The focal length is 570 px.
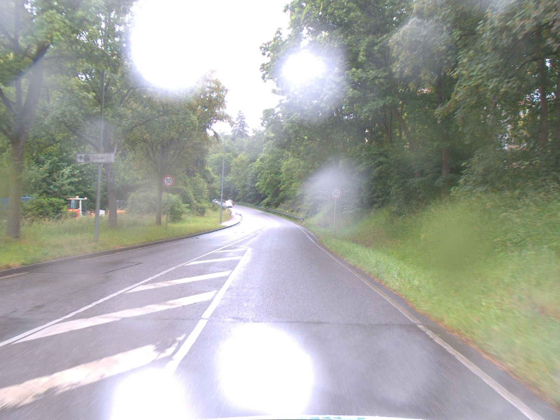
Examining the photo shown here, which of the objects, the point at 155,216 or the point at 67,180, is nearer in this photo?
the point at 155,216

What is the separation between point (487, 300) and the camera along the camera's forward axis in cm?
871

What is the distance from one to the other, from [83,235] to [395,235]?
1458 cm

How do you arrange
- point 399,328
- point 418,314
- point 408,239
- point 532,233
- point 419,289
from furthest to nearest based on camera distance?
point 408,239 → point 532,233 → point 419,289 → point 418,314 → point 399,328

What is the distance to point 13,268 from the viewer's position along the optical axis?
12977 mm

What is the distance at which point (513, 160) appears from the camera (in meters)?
18.1

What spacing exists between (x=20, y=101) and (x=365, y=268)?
39.3 ft

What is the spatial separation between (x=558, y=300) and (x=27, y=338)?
715cm

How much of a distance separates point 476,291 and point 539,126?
10.3 m

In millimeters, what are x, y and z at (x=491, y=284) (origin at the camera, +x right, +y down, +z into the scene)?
(3701, 1248, 9838)

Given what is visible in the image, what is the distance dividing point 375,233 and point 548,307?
25196 mm

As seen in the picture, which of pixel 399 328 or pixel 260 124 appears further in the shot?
pixel 260 124

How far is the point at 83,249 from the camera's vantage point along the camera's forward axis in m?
17.6

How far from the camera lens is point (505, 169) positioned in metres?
18.0

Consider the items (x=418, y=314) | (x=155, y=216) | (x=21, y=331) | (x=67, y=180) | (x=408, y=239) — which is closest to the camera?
(x=21, y=331)

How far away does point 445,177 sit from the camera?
2676 centimetres

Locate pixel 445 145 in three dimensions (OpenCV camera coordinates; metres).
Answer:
(7.71, -2.87, 26.15)

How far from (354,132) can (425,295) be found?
49.1m

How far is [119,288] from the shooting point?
10861mm

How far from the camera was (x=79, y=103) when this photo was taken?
23.9 meters

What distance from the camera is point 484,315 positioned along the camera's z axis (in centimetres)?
758

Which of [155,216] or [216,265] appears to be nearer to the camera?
[216,265]

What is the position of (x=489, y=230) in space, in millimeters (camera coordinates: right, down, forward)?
(5954, 558, 15932)
